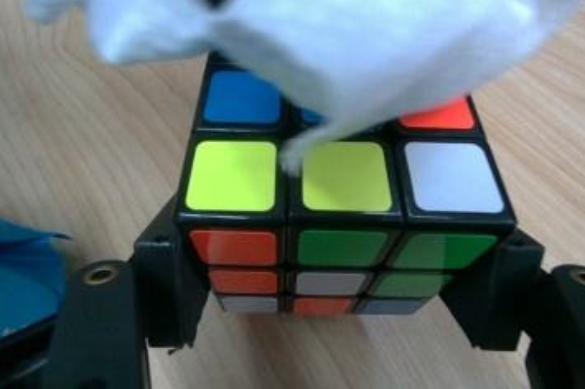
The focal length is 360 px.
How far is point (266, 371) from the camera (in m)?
0.117
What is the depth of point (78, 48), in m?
0.195
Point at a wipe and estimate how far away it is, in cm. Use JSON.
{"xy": [369, 56], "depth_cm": 5.6}
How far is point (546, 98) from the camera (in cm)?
20.9
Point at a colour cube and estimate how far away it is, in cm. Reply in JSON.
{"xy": [345, 239], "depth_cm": 5.6}
